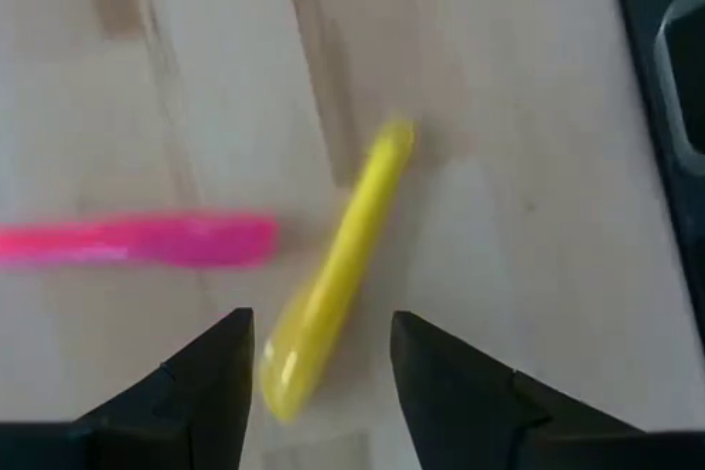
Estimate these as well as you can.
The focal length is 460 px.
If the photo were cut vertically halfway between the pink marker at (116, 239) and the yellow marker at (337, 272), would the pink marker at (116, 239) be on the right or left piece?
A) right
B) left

B

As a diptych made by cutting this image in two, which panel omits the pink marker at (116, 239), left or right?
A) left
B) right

B

